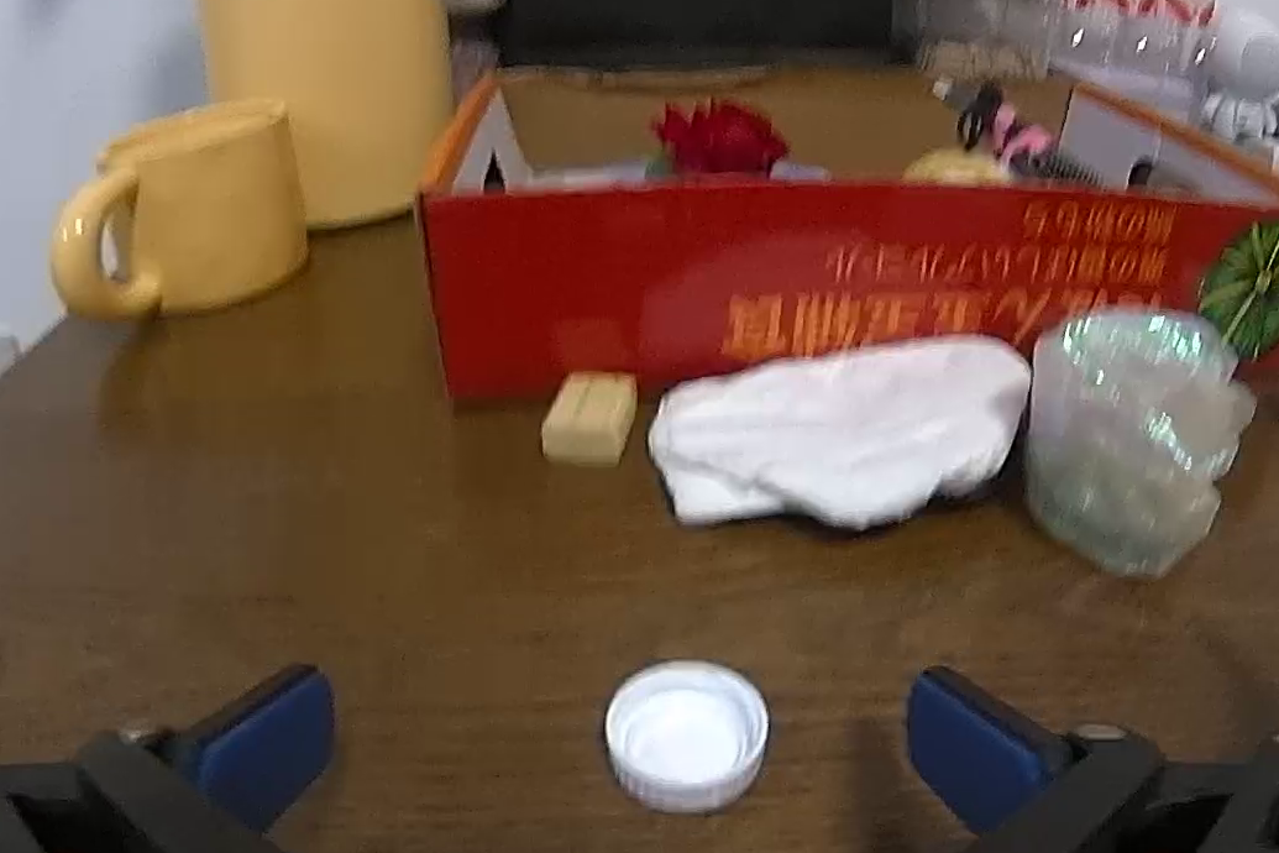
Input: 5.1 centimeters of clearance, enough for the white bottle cap at x=687, y=723?
Output: yes
Input: Given the white cloth at x=845, y=439 and the yellow mug at x=200, y=204, return the one farther from the camera.
Output: the yellow mug
